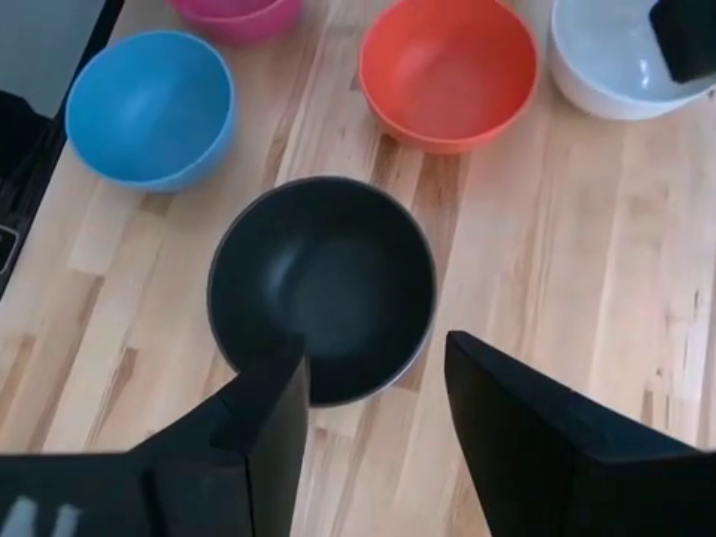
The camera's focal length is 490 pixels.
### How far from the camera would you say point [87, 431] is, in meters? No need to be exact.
0.42 m.

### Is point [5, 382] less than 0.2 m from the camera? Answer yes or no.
No.

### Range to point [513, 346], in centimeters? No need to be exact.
42 cm.

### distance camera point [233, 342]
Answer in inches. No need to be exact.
13 in.

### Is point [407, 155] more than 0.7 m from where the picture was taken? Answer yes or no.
No.

